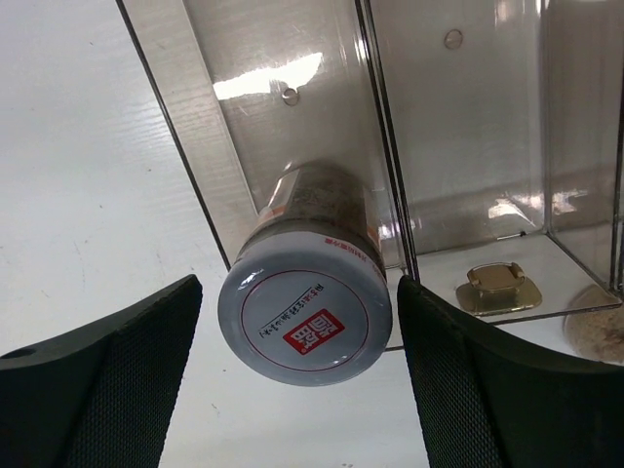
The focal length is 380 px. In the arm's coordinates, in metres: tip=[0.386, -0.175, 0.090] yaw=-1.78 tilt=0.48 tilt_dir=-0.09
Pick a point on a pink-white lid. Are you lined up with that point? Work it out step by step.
Pink-white lid: at (305, 308)
Going straight down, the gripper lands at: (296, 280)
Error right in the image: about 0.006 m
Error up in the image: about 0.002 m
Image right, in the arm's axes = (cos(yaw), sin(yaw)) = (cos(-1.78), sin(-1.78)) = (-0.208, -0.978)
Image up, in the arm's axes = (-sin(yaw), cos(yaw)) = (0.978, -0.208)
Move = error right * image right + error up * image up = 0.006 * (-0.208, -0.978) + 0.002 * (0.978, -0.208) = (0.001, -0.006) m
New position = tip + move = (0.386, -0.175) + (0.001, -0.006) = (0.387, -0.181) m
Distance to move = sqrt(0.001^2 + (-0.006)^2) = 0.006 m
Lined up (within 0.02 m)? 0.006 < 0.02, so yes
